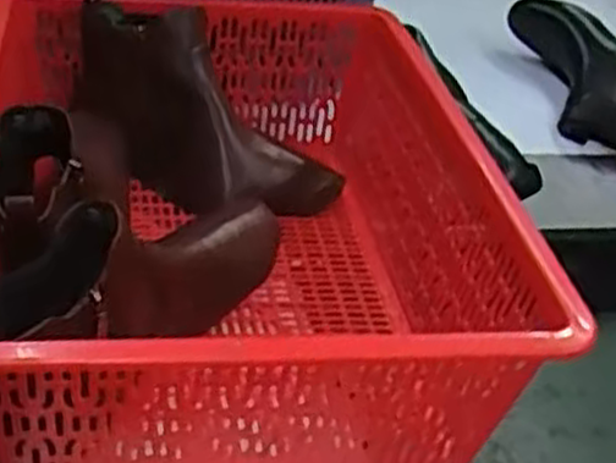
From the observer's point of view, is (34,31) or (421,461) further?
(34,31)

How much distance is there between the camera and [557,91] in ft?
4.083

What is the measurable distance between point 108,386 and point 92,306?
0.045 meters

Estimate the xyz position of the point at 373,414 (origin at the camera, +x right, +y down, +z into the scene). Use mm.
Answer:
(38, 107, 558)

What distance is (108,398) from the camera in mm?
511

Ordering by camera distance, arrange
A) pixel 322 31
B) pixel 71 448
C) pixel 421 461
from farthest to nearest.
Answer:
pixel 322 31
pixel 421 461
pixel 71 448

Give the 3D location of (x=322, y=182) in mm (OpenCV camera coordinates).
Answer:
(12, -43, 824)

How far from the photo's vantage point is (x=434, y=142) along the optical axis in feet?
2.414

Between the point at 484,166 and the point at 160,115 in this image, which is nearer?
the point at 484,166

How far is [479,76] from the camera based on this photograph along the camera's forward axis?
4.113ft

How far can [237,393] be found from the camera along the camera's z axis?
52.0 centimetres

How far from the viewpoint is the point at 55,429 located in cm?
52.3

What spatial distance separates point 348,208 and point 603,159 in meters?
0.384

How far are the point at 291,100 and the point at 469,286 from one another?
1.085 feet

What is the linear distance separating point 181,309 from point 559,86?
78.9 centimetres

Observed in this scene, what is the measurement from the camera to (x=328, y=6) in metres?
0.872

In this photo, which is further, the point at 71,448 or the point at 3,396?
the point at 71,448

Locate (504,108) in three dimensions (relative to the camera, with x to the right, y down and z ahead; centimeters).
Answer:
(26.1, -16.6, 126.2)

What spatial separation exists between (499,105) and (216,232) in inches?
27.31

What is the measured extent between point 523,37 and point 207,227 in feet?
2.243

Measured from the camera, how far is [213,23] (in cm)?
84.2

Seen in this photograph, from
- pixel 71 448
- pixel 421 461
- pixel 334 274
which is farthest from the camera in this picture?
pixel 334 274

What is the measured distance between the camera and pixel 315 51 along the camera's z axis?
895 mm
